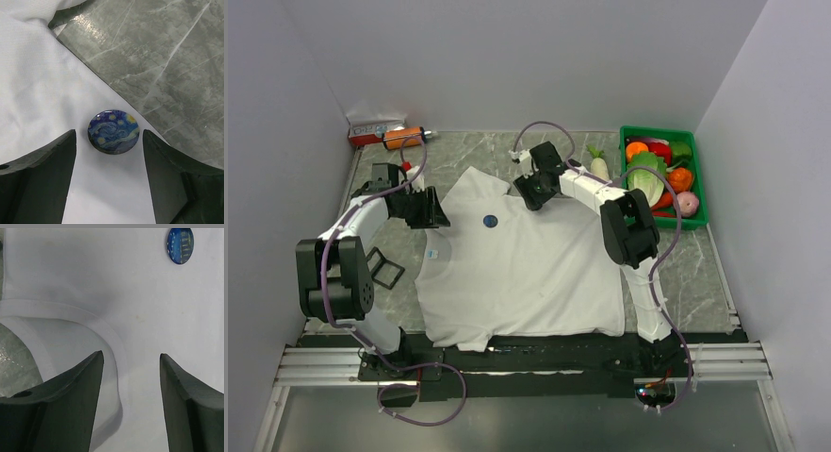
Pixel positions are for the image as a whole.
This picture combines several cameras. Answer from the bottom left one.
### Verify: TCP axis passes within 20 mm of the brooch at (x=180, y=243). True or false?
False.

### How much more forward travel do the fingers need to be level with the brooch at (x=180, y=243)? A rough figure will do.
14 cm more.

